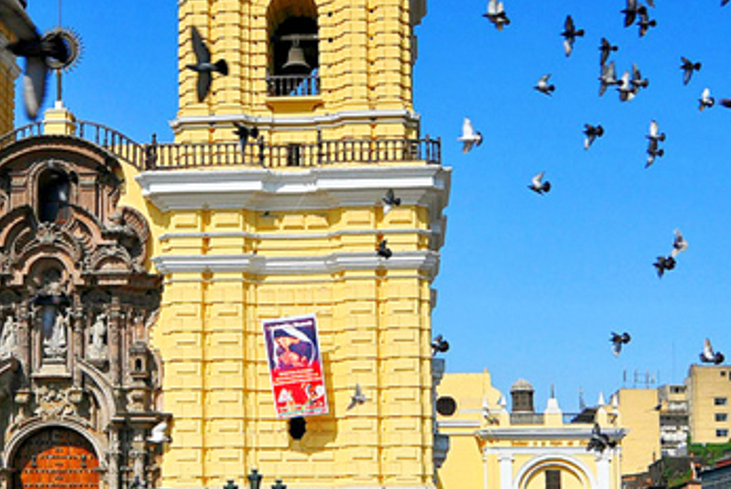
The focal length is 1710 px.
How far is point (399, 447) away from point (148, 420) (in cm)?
582

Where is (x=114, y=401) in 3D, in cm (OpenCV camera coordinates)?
(-585, 368, 3981)

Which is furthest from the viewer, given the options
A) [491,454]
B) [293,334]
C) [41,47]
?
[491,454]

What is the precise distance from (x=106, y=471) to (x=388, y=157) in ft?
32.3

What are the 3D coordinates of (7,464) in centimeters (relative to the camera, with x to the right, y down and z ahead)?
(-841, 519, 3990)

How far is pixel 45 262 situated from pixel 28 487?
537 cm

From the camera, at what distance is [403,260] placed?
39.1m

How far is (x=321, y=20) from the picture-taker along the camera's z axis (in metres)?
41.6

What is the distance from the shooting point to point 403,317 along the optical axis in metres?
39.0

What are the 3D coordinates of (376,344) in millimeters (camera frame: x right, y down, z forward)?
(229, 2268, 39113)

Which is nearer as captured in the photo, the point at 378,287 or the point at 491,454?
the point at 378,287

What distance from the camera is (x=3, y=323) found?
133ft

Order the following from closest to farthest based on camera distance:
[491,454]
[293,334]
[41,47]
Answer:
1. [41,47]
2. [293,334]
3. [491,454]

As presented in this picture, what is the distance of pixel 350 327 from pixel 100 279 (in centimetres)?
607

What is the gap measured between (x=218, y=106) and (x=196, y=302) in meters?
4.85

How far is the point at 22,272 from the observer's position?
40.2 meters

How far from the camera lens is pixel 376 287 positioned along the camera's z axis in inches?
1553

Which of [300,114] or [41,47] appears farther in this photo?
[300,114]

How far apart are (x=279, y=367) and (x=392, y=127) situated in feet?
20.8

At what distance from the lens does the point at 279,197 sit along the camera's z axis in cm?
3996

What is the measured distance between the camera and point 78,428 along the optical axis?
4013cm

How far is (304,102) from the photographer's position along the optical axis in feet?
136

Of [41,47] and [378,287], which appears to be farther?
[378,287]
